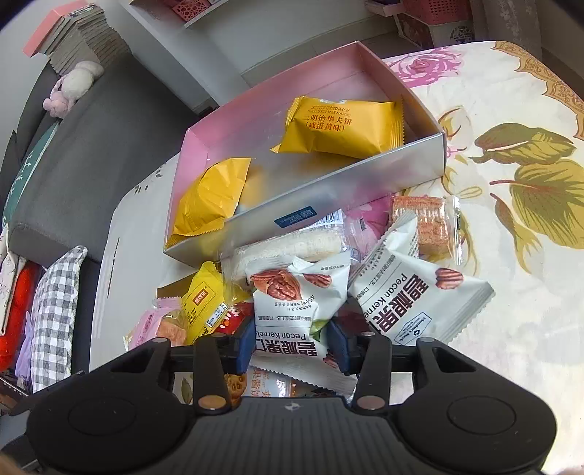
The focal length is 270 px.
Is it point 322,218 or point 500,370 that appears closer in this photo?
point 500,370

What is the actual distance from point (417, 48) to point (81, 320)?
50.94 inches

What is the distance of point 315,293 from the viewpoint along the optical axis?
131 mm

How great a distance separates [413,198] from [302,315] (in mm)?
112

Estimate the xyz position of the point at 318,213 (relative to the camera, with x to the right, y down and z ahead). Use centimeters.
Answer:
(1.9, -3.5, 21.0)

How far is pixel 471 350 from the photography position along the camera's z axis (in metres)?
0.136

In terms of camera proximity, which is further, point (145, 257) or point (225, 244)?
point (145, 257)

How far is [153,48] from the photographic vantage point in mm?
715

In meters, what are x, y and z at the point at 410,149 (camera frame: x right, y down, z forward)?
(0.078, -0.072, 0.159)

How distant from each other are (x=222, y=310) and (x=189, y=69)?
717 mm

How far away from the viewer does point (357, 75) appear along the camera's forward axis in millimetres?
273

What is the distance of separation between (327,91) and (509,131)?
8.42 inches

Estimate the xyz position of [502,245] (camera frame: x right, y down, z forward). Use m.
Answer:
(0.144, -0.009, 0.147)

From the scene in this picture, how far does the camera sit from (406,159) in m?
0.167

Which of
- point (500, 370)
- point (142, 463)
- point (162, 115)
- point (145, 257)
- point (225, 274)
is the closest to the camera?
point (142, 463)

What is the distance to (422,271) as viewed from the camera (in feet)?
0.388

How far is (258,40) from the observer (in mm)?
843

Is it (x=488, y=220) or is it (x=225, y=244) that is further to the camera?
(x=225, y=244)

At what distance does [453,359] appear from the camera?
71mm

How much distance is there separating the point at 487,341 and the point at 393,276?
0.278 ft

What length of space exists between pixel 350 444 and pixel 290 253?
0.156m

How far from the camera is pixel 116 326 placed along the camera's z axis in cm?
32.1

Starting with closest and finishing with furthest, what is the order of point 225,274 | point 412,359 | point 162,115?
point 412,359
point 225,274
point 162,115
